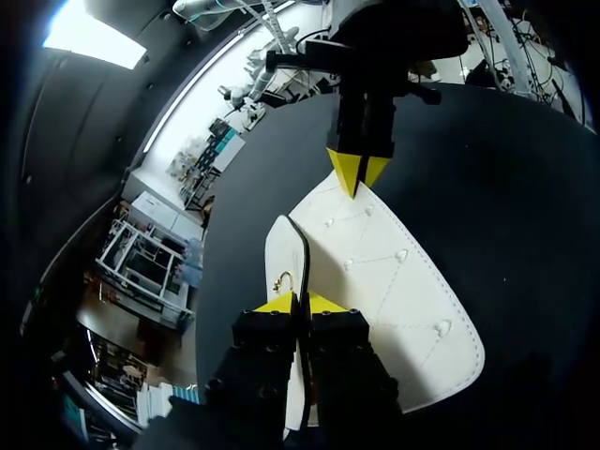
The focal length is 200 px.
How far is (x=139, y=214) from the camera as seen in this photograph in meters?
3.355

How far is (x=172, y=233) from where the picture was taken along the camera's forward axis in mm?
3696

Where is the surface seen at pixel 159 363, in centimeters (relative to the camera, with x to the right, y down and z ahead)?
(-283.6, 283.3, 249.0)

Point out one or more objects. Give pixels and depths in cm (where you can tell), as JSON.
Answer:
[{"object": "thin black strap", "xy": [305, 256]}, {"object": "bag", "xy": [389, 282], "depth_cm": 10.9}]

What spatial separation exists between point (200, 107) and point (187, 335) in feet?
17.708

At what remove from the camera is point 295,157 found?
1.458 feet

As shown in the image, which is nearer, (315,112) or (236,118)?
(315,112)

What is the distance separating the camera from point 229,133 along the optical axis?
2063mm

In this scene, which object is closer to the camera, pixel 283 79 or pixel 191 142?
pixel 283 79

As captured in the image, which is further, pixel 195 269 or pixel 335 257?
pixel 195 269

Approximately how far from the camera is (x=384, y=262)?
0.383 ft

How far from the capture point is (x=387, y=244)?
0.120 metres

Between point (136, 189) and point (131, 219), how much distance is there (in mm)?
1287

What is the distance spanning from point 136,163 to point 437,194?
6647 millimetres

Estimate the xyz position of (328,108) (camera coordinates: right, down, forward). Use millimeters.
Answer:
(79, -317, 477)

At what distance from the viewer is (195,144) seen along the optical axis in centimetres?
466.9

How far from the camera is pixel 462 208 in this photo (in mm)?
124

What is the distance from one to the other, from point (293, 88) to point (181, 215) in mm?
4214
